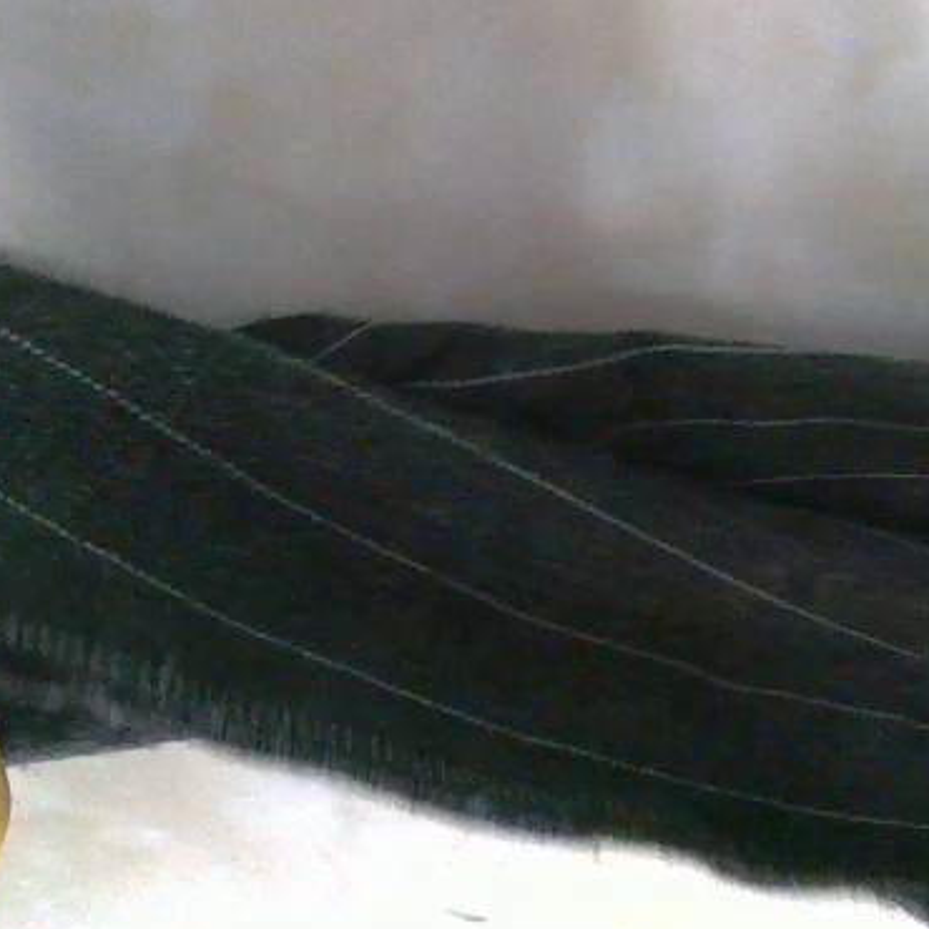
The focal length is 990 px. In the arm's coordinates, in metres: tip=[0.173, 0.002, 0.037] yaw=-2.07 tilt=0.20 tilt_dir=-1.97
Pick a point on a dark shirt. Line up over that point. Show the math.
Dark shirt: at (443, 601)
Spot straight below the gripper: (477, 743)
Gap right in the image ~ -0.002 m
Gap up in the image ~ 0.012 m
Image right, in the arm's axes = (cos(yaw), sin(yaw)) = (cos(-2.07), sin(-2.07)) = (-0.479, -0.878)
Image up, in the arm's axes = (-sin(yaw), cos(yaw)) = (0.878, -0.479)
Move = gap right * image right + gap up * image up = -0.002 * (-0.479, -0.878) + 0.012 * (0.878, -0.479) = (0.011, -0.004) m
Target = tip + move = (0.173, 0.002) + (0.011, -0.004) = (0.184, -0.002) m
Length of the move = sqrt(0.011**2 + (-0.004)**2) = 0.012 m
Lined up already (within 0.02 m)? 0.012 < 0.02, so yes
